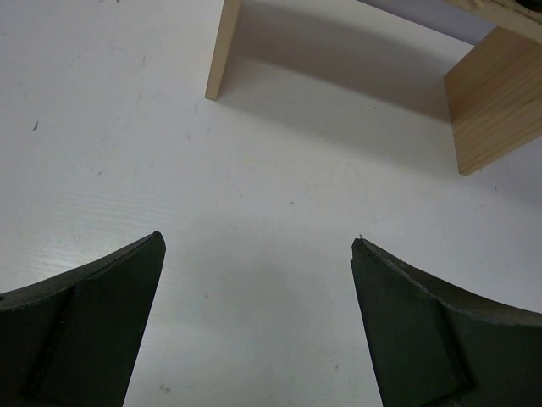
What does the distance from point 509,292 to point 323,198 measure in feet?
0.930

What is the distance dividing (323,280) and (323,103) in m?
0.241

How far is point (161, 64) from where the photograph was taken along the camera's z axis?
0.399 metres

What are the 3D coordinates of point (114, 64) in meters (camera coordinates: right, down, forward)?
(-0.179, -0.164, 0.380)

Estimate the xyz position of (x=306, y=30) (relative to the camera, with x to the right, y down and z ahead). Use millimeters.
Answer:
(56, -267, 502)

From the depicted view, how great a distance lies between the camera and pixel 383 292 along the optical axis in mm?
109

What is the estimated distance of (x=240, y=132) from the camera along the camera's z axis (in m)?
0.398

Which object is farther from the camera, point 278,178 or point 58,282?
point 278,178

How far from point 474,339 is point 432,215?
42.4 cm

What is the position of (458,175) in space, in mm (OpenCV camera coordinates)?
(280, -44, 488)

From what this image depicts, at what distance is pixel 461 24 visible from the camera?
59.9 cm

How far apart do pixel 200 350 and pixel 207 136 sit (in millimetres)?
228

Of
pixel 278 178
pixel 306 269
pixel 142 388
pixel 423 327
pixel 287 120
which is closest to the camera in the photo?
pixel 423 327

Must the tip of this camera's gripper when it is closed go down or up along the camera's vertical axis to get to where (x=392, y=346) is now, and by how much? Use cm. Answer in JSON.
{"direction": "down", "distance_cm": 2.5}

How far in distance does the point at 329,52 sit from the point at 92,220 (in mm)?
401

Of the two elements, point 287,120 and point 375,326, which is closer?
point 375,326

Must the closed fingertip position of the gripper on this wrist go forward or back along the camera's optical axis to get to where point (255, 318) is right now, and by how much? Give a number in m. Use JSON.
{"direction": "forward", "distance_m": 0.175}

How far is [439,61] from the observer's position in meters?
0.580

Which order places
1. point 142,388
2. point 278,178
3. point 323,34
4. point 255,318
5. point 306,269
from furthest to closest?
1. point 323,34
2. point 278,178
3. point 306,269
4. point 255,318
5. point 142,388

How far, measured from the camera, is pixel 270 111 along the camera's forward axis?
0.423 meters

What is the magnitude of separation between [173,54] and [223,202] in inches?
8.03

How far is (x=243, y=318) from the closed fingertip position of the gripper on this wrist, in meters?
0.196

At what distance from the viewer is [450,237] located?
43.9cm

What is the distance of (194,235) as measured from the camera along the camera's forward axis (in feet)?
1.102

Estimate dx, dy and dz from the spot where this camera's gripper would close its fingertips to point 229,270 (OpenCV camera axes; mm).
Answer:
(-35, 48, 184)

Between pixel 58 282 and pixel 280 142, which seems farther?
pixel 280 142

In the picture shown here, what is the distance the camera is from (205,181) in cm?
36.1
